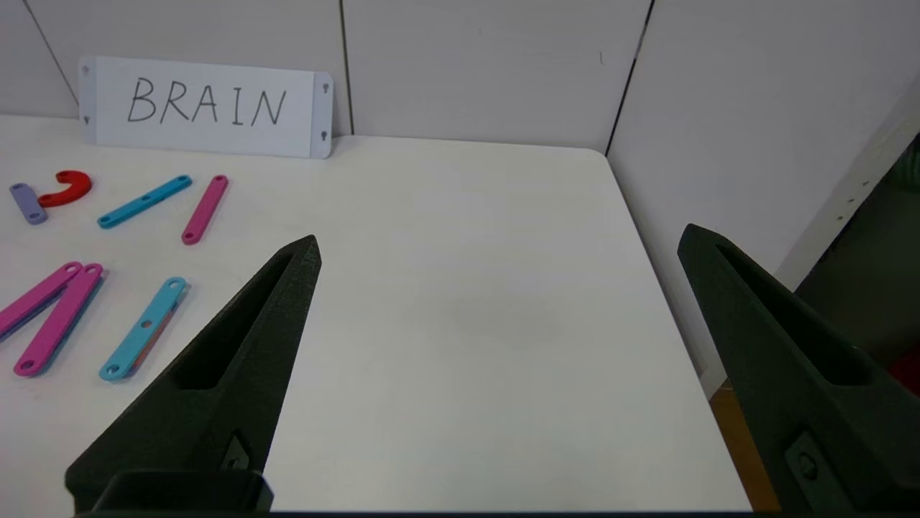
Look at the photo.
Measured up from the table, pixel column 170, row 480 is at 29.2 cm.
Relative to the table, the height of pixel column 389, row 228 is 0.0 cm.
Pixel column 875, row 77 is 25.8 cm above the table.
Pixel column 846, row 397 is 29.6 cm above the table.
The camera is 35.7 cm above the table.
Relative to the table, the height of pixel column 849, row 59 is 25.9 cm.
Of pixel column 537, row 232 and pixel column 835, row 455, pixel column 835, row 455 is higher.
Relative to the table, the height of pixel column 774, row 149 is 18.2 cm.
